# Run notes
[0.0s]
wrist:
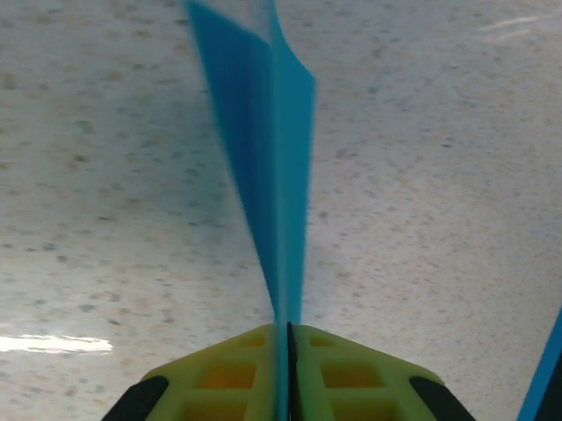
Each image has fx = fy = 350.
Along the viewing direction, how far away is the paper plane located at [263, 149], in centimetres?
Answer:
15.2 centimeters
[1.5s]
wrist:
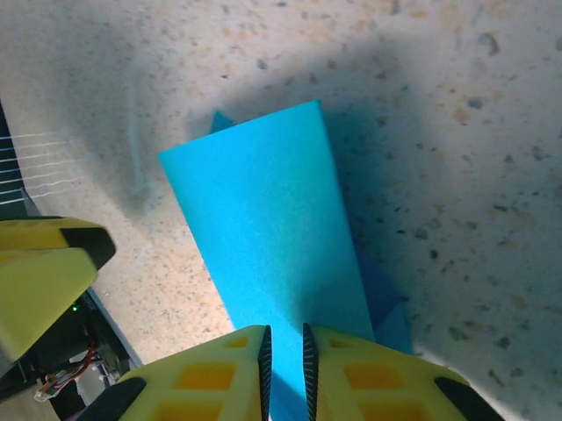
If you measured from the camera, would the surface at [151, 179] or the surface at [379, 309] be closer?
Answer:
The surface at [379, 309]
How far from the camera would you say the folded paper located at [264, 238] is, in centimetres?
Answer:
9.1 centimeters
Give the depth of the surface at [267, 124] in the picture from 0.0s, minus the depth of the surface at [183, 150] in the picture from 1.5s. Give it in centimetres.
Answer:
4.2 centimeters
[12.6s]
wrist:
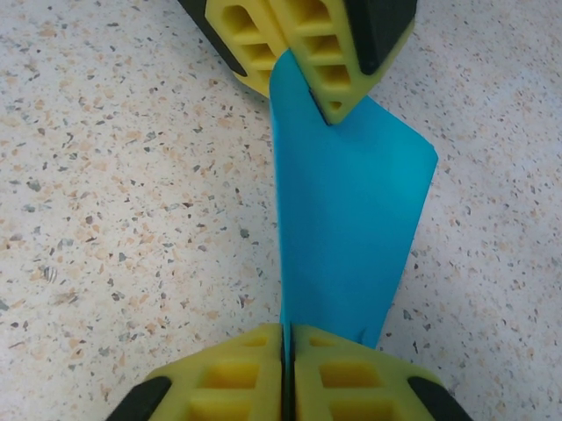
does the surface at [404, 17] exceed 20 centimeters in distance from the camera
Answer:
No
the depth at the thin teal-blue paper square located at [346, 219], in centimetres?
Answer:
13.0 centimeters
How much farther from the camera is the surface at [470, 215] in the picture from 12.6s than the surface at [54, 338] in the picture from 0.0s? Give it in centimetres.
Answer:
4.1 centimeters
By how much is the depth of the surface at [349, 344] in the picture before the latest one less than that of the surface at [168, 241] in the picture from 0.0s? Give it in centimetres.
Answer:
6.1 centimeters
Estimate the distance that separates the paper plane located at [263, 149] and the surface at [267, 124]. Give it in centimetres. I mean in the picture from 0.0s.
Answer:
1.1 centimeters
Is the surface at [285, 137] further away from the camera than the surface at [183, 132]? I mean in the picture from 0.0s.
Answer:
Yes
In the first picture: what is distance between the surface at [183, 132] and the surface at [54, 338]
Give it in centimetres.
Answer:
8.8 centimeters
